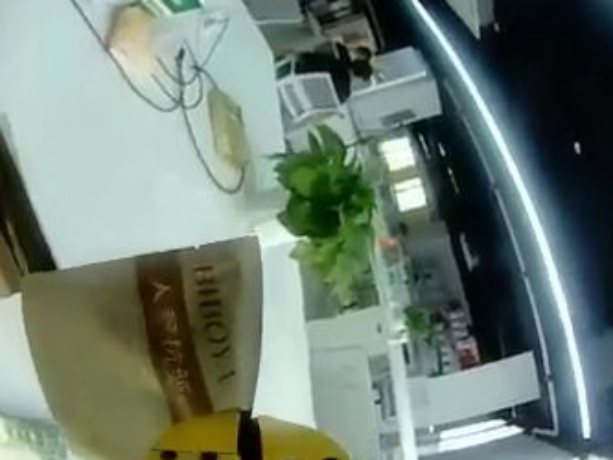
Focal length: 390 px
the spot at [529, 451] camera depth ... 367 cm.
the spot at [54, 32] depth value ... 44 cm.
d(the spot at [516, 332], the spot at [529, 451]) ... 174 cm.
